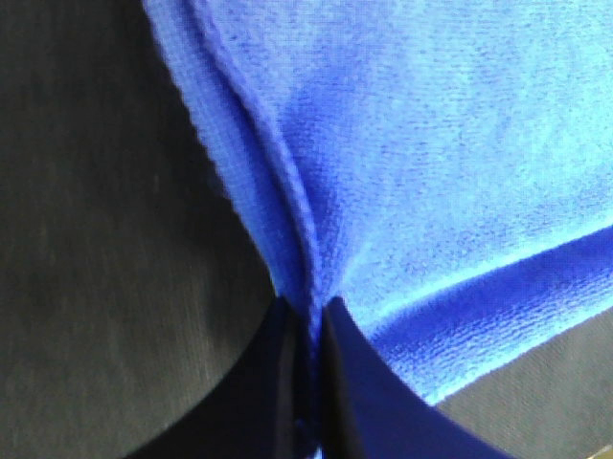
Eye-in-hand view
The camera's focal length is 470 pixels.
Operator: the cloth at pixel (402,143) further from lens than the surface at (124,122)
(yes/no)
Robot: yes
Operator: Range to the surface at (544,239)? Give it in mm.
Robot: ~163mm
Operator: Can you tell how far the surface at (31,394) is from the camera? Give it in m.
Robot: ~0.117m
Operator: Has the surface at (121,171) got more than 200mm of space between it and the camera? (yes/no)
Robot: no
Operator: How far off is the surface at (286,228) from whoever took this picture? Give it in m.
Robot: ~0.113m
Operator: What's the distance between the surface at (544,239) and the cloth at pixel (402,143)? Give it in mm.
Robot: ~74mm
